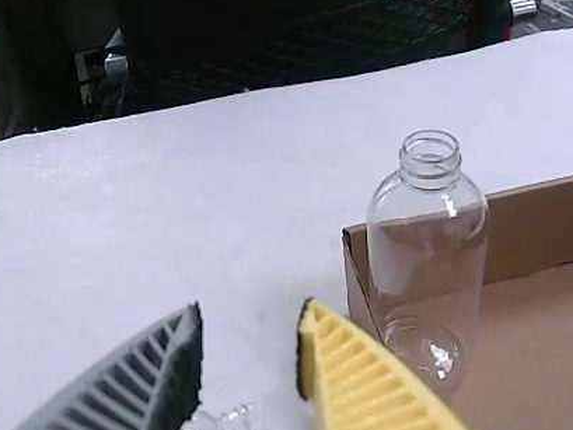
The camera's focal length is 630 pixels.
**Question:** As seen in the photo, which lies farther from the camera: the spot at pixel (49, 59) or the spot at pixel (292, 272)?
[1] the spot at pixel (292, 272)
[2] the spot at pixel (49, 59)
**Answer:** 2

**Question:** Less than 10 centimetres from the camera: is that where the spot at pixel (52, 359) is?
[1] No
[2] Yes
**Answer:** 1

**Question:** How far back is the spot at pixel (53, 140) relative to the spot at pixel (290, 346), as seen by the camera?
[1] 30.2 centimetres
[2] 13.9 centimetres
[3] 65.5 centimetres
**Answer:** 2

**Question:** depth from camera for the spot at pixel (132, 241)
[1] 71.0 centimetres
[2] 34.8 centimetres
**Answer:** 2

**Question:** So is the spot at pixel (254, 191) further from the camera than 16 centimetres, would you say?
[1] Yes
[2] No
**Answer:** 1

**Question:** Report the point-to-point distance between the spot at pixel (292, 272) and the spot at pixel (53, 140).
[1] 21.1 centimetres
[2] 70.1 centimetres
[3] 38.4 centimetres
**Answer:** 1

